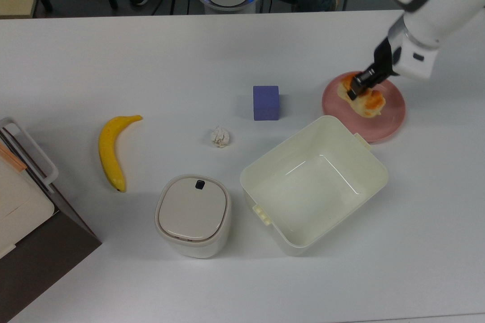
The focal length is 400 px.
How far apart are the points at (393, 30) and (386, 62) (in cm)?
6.2
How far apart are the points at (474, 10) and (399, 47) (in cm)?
12.3
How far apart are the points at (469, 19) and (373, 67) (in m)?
0.189
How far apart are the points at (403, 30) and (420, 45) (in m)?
0.039
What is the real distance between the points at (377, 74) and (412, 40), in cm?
10.9
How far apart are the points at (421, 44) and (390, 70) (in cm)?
8.9
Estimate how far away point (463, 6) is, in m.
0.600
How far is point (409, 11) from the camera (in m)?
0.666
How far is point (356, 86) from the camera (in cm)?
80.9
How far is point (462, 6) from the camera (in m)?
0.599
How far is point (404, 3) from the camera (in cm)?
64.4
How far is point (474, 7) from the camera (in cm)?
60.0
